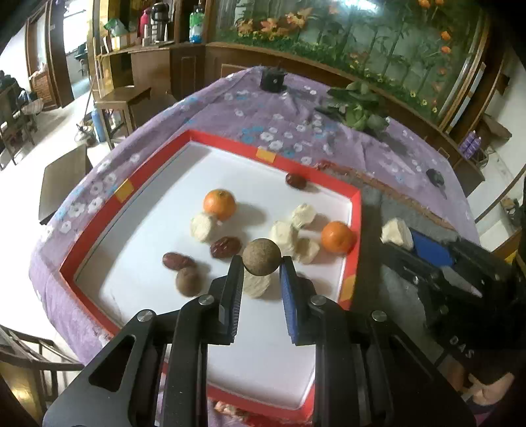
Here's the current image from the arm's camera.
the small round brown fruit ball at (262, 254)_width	2 cm
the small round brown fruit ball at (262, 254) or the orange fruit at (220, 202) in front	the small round brown fruit ball
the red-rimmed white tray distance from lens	16 cm
